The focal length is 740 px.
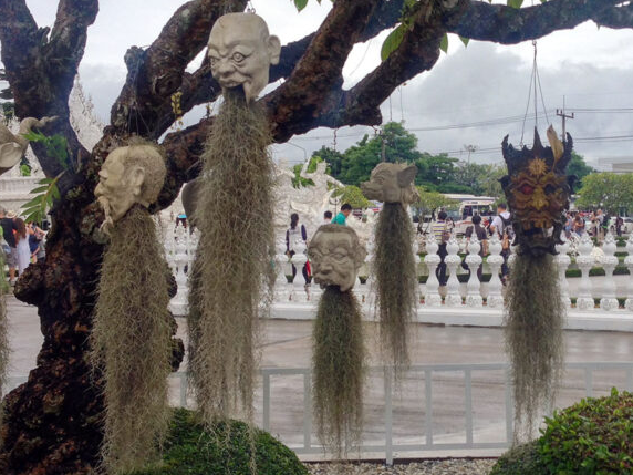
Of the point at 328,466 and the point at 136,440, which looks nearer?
the point at 136,440

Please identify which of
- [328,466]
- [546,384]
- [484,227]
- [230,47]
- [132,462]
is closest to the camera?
[230,47]

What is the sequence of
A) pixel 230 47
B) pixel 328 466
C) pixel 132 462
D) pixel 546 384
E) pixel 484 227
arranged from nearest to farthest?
pixel 230 47, pixel 132 462, pixel 546 384, pixel 328 466, pixel 484 227

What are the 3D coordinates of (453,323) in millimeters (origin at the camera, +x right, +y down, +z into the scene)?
(1802, 1128, 9688)

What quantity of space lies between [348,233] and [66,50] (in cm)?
139

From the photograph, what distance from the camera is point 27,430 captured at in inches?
118

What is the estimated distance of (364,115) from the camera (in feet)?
10.0

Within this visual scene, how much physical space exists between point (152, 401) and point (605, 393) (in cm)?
472

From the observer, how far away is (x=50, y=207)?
10.4ft

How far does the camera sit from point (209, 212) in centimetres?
224

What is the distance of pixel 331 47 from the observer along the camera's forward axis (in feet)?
8.83

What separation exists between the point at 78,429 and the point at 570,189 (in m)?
2.19

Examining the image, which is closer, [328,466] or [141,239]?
[141,239]

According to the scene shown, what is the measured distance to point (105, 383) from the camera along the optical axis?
261 cm

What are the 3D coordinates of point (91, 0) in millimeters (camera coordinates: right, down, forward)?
(-946, -1002, 3149)

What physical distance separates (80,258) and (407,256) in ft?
4.39

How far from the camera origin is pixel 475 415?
5.71 metres

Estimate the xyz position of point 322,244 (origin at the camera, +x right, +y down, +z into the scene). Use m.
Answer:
(0.03, 0.03, 3.27)

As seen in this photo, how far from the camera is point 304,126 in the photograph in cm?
284

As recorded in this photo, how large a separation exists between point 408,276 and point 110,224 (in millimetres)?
1334

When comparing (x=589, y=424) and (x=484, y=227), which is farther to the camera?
(x=484, y=227)

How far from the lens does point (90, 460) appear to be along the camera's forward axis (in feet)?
9.78

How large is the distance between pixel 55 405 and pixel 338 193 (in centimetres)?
159
